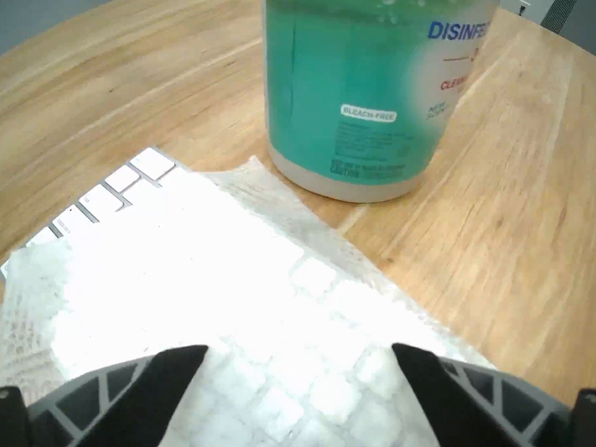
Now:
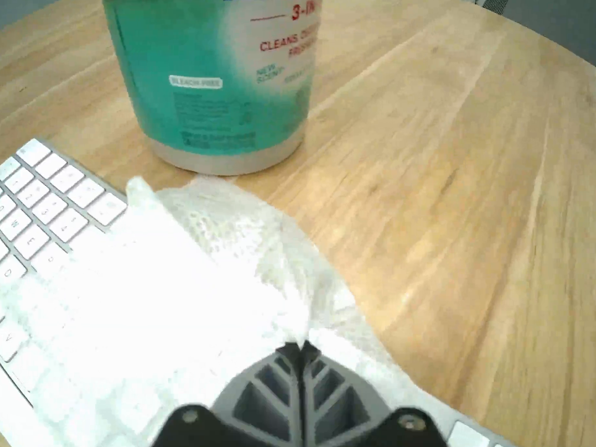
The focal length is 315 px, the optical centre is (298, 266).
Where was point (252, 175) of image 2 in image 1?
[384, 203]
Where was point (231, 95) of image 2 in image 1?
[398, 129]
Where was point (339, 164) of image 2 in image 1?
[463, 195]
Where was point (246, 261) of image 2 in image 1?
[397, 294]
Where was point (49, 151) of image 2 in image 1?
[172, 164]
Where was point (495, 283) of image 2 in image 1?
out of view
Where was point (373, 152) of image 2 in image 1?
[492, 183]
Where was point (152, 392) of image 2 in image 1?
[332, 432]
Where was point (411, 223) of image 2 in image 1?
[537, 260]
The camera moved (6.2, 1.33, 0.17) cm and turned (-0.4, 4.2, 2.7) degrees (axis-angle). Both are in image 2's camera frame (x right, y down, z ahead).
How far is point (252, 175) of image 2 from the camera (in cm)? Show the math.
Same point in image 1: (384, 203)
Lens distortion: small
Without the rotation = (384, 203) rotated by (0.4, -4.2, -2.7) degrees = (357, 198)
Parallax in x = 357 - 252 = 105 px
Pixels from centre = 357 - 298 = 59 px
Depth = (focal length * move right - pixels from centre * move ahead) / parallax = (315 * 6.2 - 59 * 0.17) / 105 = (1953 - 10.03) / 105 = 1942.97 / 105 = 18.5 cm
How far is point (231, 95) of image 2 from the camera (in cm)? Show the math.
Same point in image 1: (398, 129)
Lens distortion: too large to triangulate
Estimated depth ~ 13.8 cm
